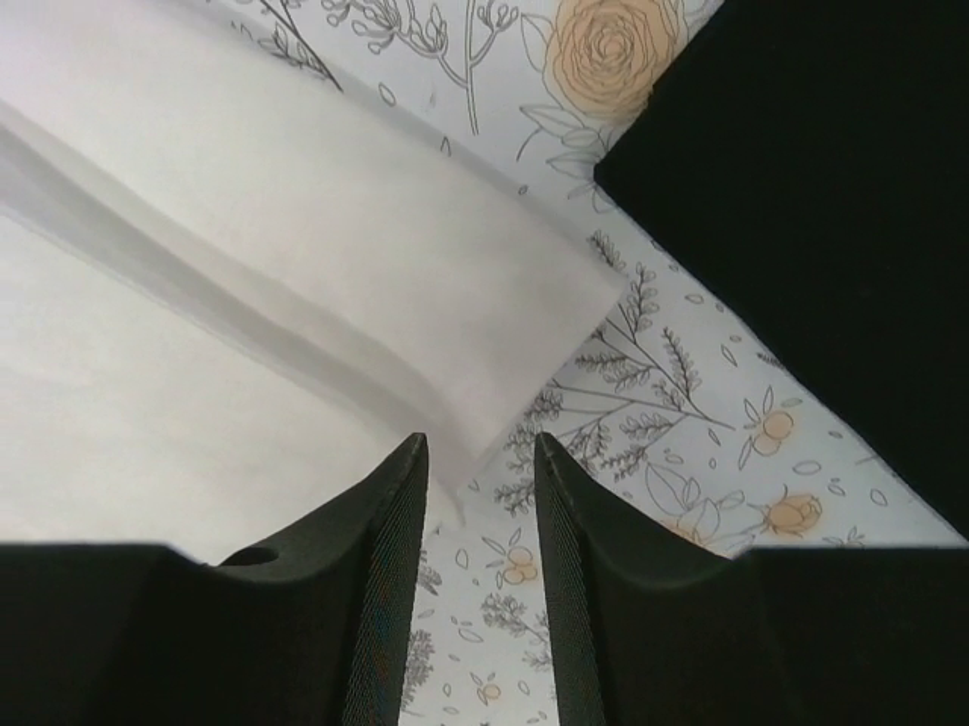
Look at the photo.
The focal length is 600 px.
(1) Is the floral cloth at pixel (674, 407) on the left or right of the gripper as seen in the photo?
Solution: Looks like right.
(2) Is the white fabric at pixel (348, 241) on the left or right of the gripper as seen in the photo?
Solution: Looks like left.
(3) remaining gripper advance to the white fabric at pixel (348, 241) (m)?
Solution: Around 0.075 m to go.
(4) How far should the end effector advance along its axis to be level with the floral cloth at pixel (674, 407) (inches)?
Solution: 1.7 in more.
